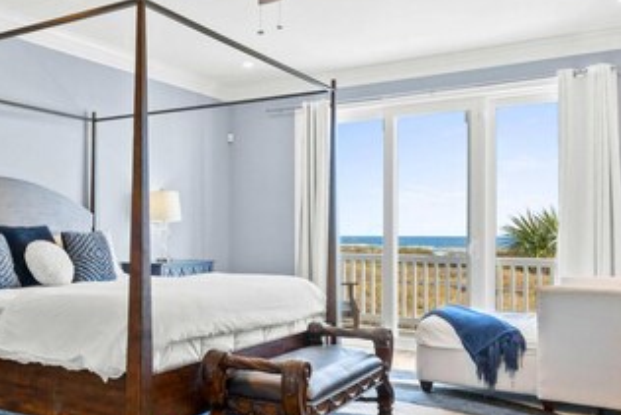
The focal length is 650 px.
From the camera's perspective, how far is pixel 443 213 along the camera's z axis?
6435 millimetres

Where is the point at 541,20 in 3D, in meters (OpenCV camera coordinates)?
(1.73, -1.42, 5.39)

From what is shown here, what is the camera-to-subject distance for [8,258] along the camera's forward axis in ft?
12.8

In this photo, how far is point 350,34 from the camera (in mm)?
5506

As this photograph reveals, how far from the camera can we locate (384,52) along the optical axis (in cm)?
609

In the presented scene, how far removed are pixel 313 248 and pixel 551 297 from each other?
2.78m

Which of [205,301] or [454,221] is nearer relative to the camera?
[205,301]

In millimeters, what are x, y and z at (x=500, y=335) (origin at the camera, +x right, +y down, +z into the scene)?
(1210, 840, 4473)

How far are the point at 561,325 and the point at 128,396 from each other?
279cm

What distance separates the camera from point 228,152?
23.7ft

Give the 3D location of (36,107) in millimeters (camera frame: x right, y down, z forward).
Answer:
(-2122, -779, 4826)

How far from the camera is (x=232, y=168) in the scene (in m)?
7.27

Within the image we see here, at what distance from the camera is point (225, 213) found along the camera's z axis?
23.6ft

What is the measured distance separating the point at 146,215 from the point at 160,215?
324 centimetres

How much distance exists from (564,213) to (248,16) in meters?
3.04

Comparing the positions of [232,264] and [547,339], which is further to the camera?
[232,264]

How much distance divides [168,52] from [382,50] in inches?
75.5

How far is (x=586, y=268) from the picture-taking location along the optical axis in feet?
18.4

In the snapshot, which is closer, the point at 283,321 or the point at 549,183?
the point at 283,321

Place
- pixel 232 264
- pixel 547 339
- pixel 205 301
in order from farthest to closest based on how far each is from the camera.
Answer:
pixel 232 264
pixel 547 339
pixel 205 301

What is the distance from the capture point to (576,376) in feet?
13.7

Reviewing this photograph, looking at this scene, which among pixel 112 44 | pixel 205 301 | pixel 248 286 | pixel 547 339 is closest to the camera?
pixel 205 301

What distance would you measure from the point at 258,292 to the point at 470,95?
354 cm
